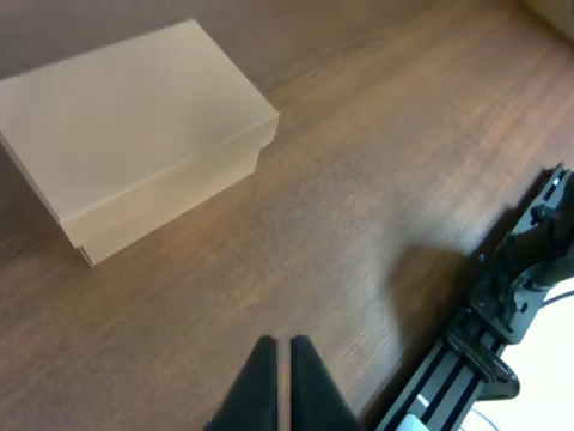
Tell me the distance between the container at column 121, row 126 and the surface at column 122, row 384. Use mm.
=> 209
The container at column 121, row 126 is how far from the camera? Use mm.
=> 303
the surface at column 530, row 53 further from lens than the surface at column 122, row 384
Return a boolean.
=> True
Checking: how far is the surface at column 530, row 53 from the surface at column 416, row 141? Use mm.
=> 365
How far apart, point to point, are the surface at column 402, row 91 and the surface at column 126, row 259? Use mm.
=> 432
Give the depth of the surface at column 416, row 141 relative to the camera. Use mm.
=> 521
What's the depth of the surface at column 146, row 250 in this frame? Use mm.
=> 370
